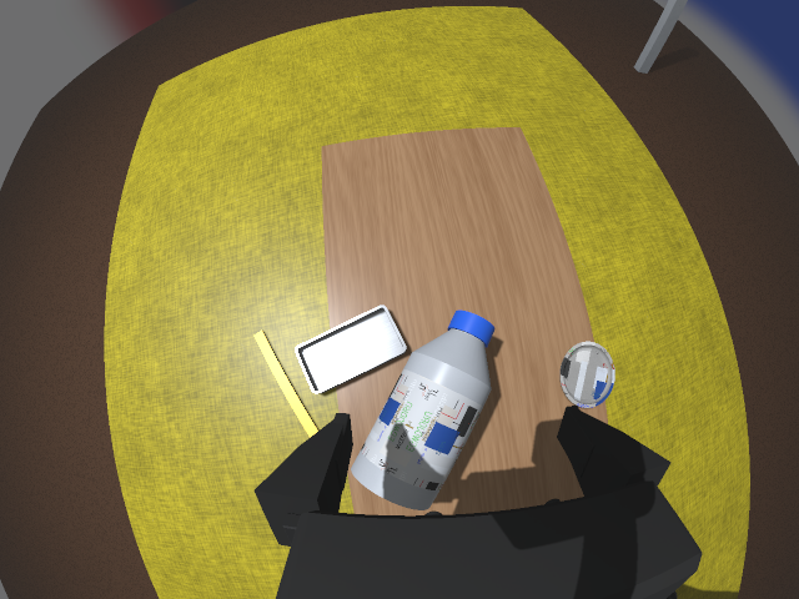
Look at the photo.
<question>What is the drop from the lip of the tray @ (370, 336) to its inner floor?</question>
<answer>8 millimetres.</answer>
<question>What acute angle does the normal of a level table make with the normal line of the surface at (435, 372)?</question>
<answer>22 degrees.</answer>
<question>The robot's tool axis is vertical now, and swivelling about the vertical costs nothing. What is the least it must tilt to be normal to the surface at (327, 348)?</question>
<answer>0 degrees.</answer>
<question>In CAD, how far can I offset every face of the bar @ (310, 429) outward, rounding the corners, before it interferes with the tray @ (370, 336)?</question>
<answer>14 millimetres.</answer>
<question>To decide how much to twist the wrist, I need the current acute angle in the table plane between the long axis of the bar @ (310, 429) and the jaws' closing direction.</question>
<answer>56 degrees.</answer>
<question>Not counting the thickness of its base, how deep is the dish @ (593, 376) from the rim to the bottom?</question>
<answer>6 millimetres.</answer>
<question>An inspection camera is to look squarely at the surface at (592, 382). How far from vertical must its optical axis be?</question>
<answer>0 degrees.</answer>
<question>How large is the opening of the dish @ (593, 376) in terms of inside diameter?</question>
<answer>48 millimetres.</answer>
